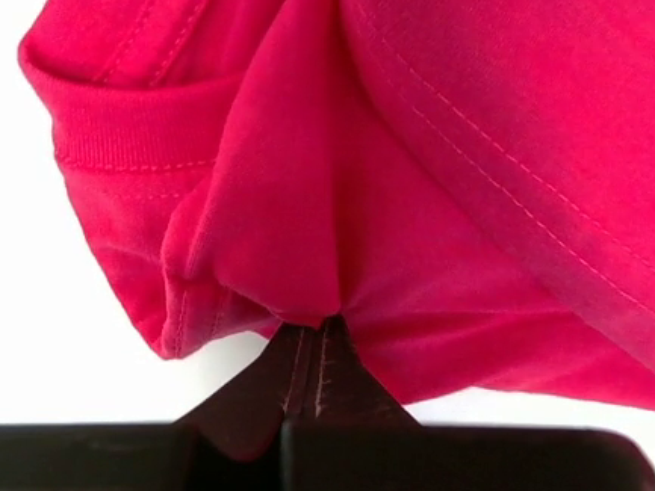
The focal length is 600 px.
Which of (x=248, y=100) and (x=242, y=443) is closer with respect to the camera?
(x=242, y=443)

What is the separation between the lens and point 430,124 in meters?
0.12

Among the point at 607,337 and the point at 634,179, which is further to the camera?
the point at 607,337

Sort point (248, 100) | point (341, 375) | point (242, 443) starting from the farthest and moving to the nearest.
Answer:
1. point (248, 100)
2. point (341, 375)
3. point (242, 443)

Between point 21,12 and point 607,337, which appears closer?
point 21,12

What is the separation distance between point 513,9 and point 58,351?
0.16 metres

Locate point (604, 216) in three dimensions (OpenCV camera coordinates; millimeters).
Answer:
(63, -7, 134)

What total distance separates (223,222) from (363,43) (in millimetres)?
46

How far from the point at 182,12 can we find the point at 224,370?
0.10m

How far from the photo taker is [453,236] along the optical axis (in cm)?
13.7

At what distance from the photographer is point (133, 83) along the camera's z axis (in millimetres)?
122

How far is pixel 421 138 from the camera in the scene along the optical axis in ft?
0.42

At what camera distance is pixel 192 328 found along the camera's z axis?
139 millimetres

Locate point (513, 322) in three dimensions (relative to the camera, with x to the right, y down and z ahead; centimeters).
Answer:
(4.8, 2.0, 15.0)

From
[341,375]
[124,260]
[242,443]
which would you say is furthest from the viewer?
[124,260]

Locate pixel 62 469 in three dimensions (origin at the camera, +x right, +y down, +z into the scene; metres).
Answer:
(-0.015, 0.012, 0.032)

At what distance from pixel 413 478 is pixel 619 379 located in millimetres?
150

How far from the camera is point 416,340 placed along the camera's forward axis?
5.93 inches

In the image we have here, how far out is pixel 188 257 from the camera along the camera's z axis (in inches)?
5.11

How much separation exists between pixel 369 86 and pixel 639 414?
0.412ft

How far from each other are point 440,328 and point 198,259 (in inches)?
2.47

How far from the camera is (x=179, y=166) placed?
0.418 ft

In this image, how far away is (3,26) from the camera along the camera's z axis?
0.420ft
